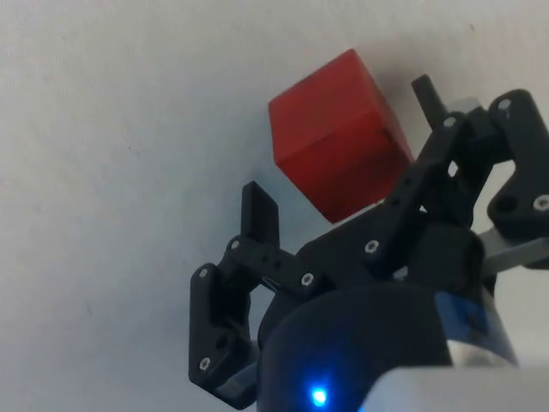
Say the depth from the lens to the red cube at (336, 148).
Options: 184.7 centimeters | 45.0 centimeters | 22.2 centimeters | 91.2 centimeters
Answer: 22.2 centimeters
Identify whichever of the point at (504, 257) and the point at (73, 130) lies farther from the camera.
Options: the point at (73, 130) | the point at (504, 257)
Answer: the point at (73, 130)
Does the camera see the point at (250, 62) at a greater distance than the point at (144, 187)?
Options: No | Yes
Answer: No
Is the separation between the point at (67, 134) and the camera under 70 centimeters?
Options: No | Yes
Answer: Yes
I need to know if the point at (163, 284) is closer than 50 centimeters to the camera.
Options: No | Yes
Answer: Yes
